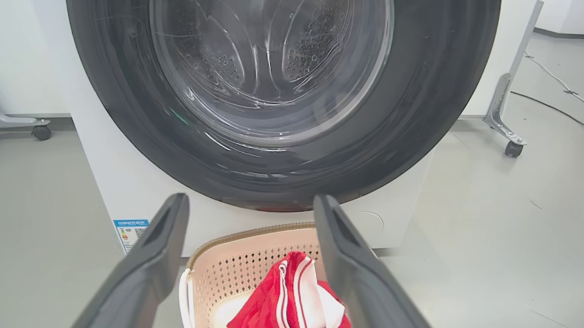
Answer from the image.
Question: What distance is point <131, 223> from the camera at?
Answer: The depth is 0.556 m.

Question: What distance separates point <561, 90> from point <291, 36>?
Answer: The distance is about 1.803 m.

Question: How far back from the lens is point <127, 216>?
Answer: Around 0.546 m.

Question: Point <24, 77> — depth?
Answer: I'd estimate 0.927 m.

